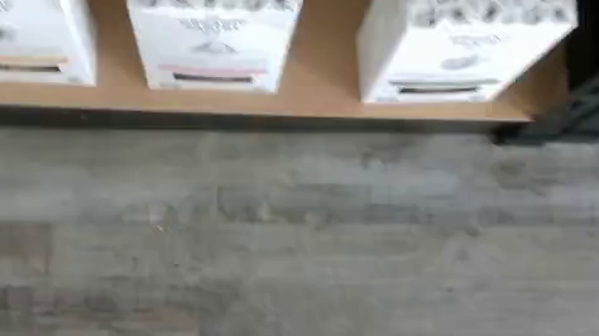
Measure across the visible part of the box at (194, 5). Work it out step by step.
Physical span ≈ 12.1 cm
Edge pixels: (127, 4), (299, 8)
Apparent span = √((299 - 127)² + (8 - 4)²) = 172 px
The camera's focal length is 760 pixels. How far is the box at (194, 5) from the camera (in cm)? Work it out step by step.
Distance from the camera = focal length · physical span / apparent span = 760 · 12.1 / 172 = 53.5 cm
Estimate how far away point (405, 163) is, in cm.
78.2
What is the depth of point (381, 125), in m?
0.771
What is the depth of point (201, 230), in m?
0.762
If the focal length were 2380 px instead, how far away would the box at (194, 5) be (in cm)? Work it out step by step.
Distance from the camera = focal length · physical span / apparent span = 2380 · 12.1 / 172 = 167.4 cm
